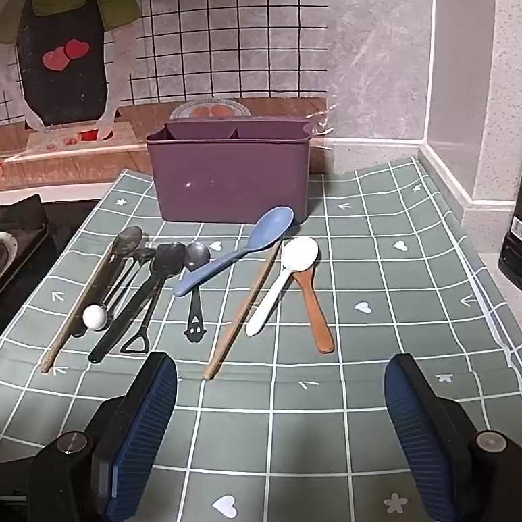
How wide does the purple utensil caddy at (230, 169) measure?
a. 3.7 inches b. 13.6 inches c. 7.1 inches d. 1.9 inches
c

